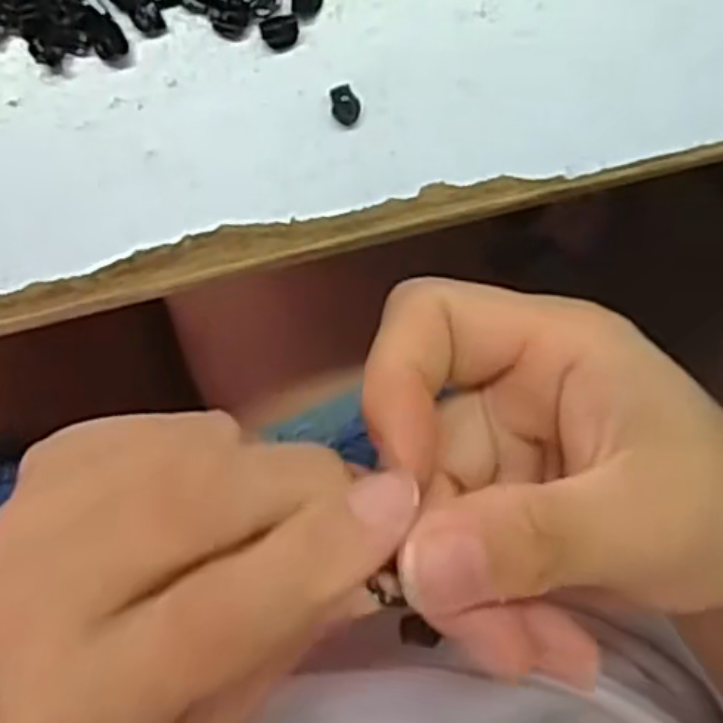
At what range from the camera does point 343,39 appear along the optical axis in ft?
0.740

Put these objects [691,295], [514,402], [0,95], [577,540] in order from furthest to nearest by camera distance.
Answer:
[691,295]
[0,95]
[514,402]
[577,540]

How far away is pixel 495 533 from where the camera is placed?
0.164 m

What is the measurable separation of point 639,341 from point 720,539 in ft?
0.138

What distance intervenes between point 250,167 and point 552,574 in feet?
0.418

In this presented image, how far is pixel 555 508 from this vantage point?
16.6cm

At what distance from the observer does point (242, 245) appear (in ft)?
0.761

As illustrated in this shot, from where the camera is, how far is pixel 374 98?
0.227m

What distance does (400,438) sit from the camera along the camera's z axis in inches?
6.74

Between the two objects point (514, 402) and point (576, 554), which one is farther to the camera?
point (514, 402)

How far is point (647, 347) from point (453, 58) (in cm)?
9.4

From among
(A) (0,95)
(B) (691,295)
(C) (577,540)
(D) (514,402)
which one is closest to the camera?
(C) (577,540)

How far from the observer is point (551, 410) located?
18.6 centimetres

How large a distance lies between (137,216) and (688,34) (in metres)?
0.152

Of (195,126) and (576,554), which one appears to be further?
(195,126)

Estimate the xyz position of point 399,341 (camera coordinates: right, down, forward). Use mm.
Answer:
(8, -4, 176)

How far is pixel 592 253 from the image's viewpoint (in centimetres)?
110.4

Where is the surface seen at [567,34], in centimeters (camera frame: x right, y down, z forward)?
(5.4, -8.6, 22.7)

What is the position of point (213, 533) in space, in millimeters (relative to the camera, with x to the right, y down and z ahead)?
(-25, 29, 152)

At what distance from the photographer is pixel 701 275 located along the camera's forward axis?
3.877 feet

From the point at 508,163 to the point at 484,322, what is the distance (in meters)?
0.070

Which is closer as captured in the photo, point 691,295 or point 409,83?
point 409,83
